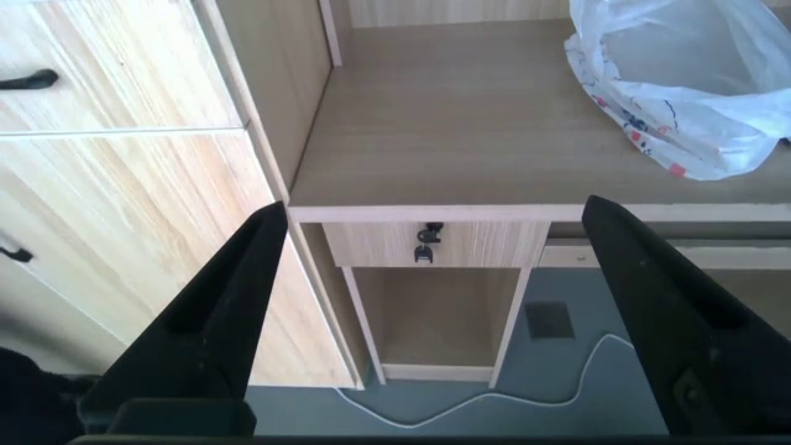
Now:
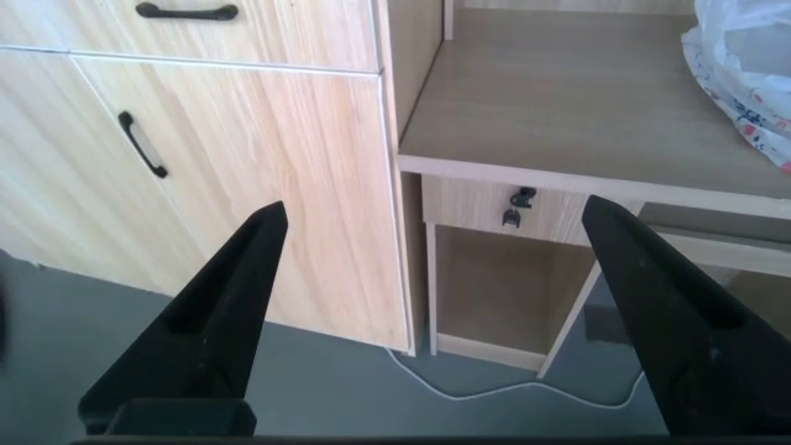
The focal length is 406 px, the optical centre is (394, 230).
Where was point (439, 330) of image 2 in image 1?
[383, 361]
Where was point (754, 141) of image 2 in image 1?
[642, 146]
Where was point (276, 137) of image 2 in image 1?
[148, 204]
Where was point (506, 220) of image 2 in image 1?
[417, 256]
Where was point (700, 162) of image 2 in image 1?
[597, 173]
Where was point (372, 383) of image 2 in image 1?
[323, 428]
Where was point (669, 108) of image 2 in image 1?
[562, 118]
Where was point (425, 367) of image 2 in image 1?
[377, 399]
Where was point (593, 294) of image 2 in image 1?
[531, 293]
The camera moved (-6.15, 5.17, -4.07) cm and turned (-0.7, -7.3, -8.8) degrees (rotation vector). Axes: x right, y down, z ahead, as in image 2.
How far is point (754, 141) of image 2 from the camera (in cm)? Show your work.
Match in image 1: (642, 146)
Lens distortion: small
With the camera's turn undone = (642, 146) rotated by (0.7, 7.3, 8.8) degrees = (732, 180)
Disparity in y = 180 - 141 = 39 px
Pixels from centre = 180 - 230 = -50 px
Depth = (focal length × move down - pixels from centre × move ahead) / disparity = (406 × 5.17 - (-50) × (-4.07)) / 39 = (2099.02 - 203.5) / 39 = 1895.52 / 39 = 48.6 cm
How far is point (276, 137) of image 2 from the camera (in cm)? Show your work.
Match in image 1: (148, 204)
Lens distortion: small
With the camera's turn undone = (148, 204) rotated by (0.7, 7.3, 8.8) degrees = (220, 170)
Disparity in x = 220 - 276 = -56 px
Pixels from centre = 220 - 394 = -174 px
Depth = (focal length × move right - pixels from centre × move ahead) / disparity = (406 × (-6.15) - (-174) × (-4.07)) / (-56) = (-2496.9 - 708.18) / (-56) = -3205.08 / (-56) = 57.2 cm
